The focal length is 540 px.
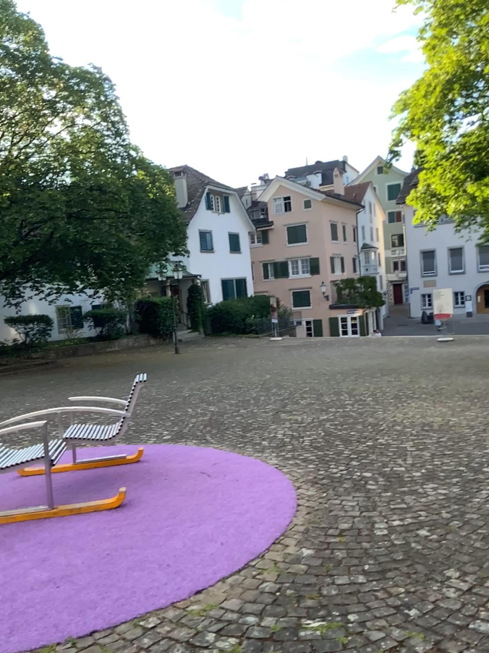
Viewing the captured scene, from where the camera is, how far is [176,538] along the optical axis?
3.39 meters

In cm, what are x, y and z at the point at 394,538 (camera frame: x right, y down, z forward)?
(88, 128, 316)

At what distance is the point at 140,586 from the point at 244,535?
2.62 feet

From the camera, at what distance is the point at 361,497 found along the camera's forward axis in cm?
393

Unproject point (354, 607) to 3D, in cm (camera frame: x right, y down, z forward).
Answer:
(50, 130, 245)

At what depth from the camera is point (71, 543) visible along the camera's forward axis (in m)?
3.39

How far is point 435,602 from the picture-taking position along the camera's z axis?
2420 millimetres

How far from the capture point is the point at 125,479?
4.67 meters

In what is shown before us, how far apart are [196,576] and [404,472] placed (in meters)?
2.22

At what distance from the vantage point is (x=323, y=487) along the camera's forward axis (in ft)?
13.9

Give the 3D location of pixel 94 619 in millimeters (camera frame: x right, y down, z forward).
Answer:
(-678, 1364, 2459)

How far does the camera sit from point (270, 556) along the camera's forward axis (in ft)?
10.1

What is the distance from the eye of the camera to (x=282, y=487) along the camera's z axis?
4.27 m

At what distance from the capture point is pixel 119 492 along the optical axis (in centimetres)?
430
